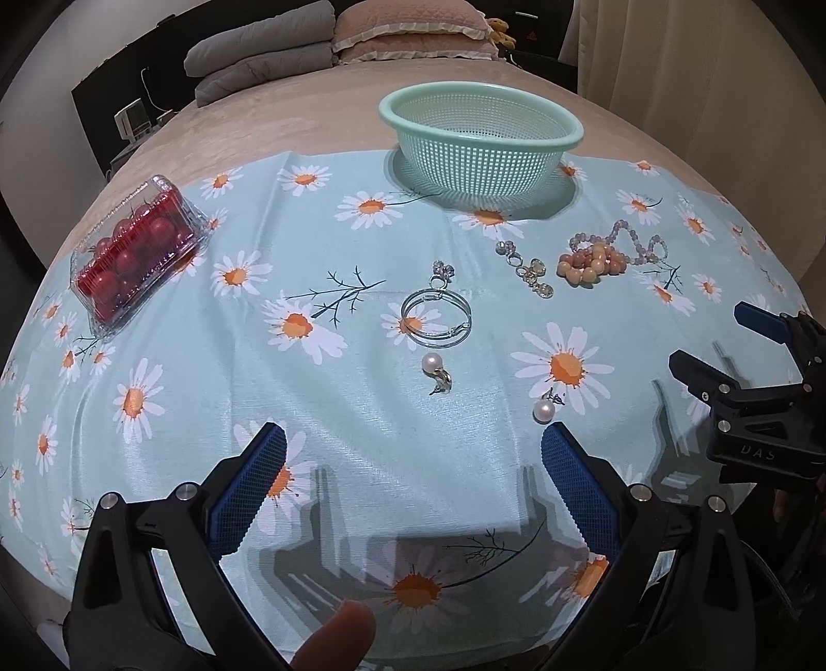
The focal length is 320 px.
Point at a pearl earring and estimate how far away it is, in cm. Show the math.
Position in the image: (431, 362)
Opposite edges: (431, 352), (441, 392)
Apparent span = √((441 - 431)² + (392 - 352)²) = 41 px
Real span ≈ 2.4 cm
Depth = focal length · real span / apparent span = 320 · 2.4 / 41 = 18.7 cm
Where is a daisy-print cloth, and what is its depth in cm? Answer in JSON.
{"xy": [419, 506], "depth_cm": 14.2}
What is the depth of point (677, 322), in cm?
19.8
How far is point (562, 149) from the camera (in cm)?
21.1
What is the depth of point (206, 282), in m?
0.221
